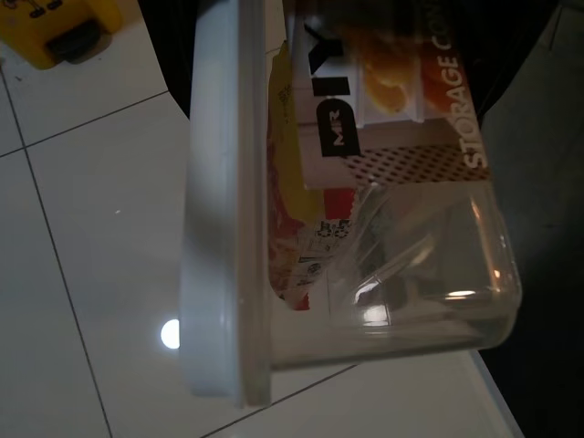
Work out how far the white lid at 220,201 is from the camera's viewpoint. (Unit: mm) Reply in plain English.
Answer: The white lid at 220,201 is at a depth of 58 millimeters.
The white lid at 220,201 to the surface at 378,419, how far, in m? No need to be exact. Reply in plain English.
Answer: The 3D distance between the white lid at 220,201 and the surface at 378,419 comes to 0.55 meters.
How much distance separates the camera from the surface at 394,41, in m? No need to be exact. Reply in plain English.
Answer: Looking through the camera, the surface at 394,41 is about 0.07 meters away.
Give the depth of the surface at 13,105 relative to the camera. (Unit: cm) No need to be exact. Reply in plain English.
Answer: Relative to the camera, the surface at 13,105 sits at a depth of 68 centimeters.
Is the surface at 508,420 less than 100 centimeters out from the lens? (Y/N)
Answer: Y
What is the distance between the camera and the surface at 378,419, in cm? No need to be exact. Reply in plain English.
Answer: Relative to the camera, the surface at 378,419 sits at a depth of 51 centimeters.
